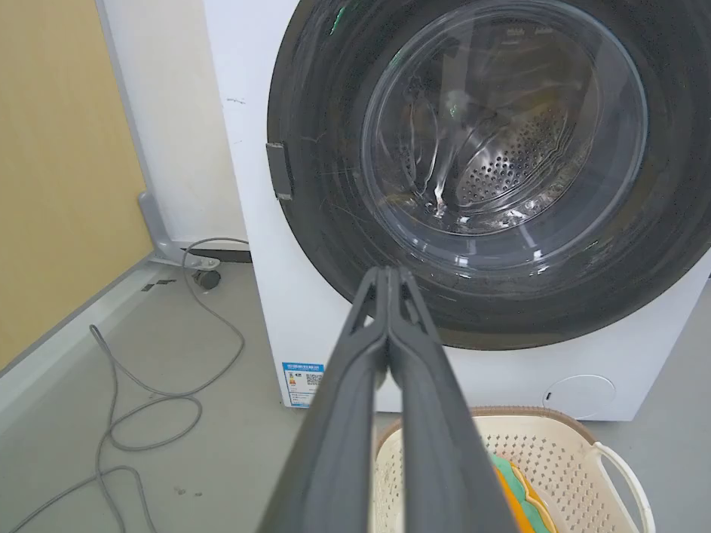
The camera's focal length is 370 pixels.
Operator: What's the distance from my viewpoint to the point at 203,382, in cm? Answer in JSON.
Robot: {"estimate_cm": 79.2}
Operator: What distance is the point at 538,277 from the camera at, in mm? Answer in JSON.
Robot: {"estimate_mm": 451}
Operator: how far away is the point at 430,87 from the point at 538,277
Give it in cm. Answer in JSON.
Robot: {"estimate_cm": 26.8}
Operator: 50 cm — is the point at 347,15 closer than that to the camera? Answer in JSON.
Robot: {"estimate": true}
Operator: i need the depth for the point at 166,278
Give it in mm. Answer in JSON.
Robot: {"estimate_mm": 1153}
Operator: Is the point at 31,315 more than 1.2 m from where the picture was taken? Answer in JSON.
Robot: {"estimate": false}
